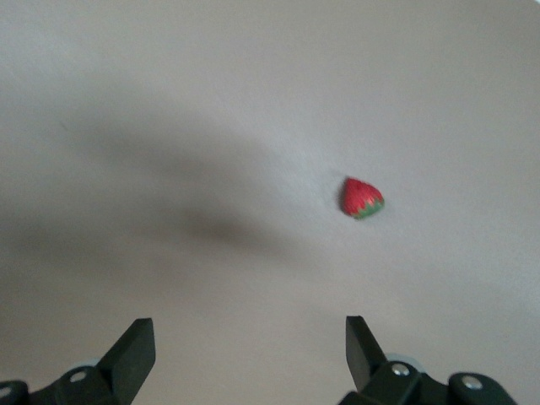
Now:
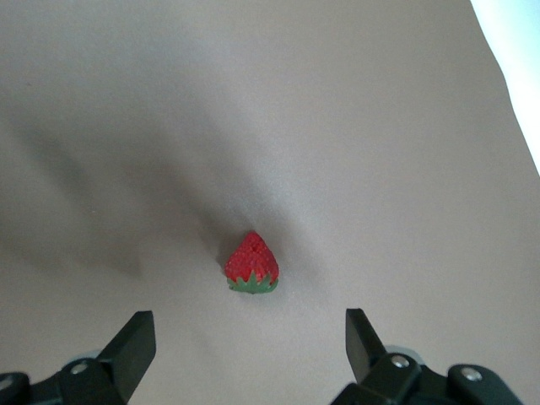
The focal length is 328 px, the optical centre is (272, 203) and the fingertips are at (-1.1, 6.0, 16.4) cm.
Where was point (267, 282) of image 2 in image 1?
[378, 202]
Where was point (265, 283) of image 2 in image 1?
[376, 204]
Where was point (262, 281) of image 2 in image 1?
[374, 204]
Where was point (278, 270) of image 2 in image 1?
[380, 192]
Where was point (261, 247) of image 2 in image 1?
[361, 185]
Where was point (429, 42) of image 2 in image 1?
out of view
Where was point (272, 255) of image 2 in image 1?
[370, 186]
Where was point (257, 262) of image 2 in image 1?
[365, 194]
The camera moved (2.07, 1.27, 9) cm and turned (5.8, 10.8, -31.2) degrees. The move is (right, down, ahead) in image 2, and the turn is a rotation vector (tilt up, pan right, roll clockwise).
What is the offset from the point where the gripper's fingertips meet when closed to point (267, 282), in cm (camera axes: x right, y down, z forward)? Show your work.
Same point in image 1: (378, 202)
Lens distortion: small
With the camera's turn undone = (378, 202) rotated by (-5.8, -10.8, 31.2) degrees = (294, 271)
Disparity in x = 294 - 267 = 27 px
Pixels from centre = 294 - 272 = 22 px
Depth = (focal length * move right - pixels from centre * move ahead) / disparity = (328 * 2.07 - 22 * 9) / 27 = (678.96 - 198) / 27 = 480.96 / 27 = 17.8 cm
Right of the camera = (x - centre x) * depth / focal length = (267 - 272) * 17.8 / 328 = -0.3 cm
Down from the camera = (y - centre y) * depth / focal length = (282 - 203) * 17.8 / 328 = 4.3 cm
Offset = (right, down, depth) - fingertips = (-0.3, 4.3, 17.8) - (-1.1, 6.0, 16.4) = (0.8, -1.7, 1.4) cm
Would closing now pinch that exact spot? no
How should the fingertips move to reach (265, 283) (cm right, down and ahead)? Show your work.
Same point in image 1: (376, 204)
Lens distortion: small, but the point shifts too little to triangulate reliably
Depth ≈ 17.9 cm
Right of the camera = (x - centre x) * depth / focal length = (265 - 272) * 17.9 / 328 = -0.4 cm
Down from the camera = (y - centre y) * depth / focal length = (283 - 203) * 17.9 / 328 = 4.4 cm
Offset = (right, down, depth) - fingertips = (-0.4, 4.4, 17.9) - (-1.1, 6.0, 16.4) = (0.7, -1.6, 1.5) cm
Would closing now pinch that exact spot? no
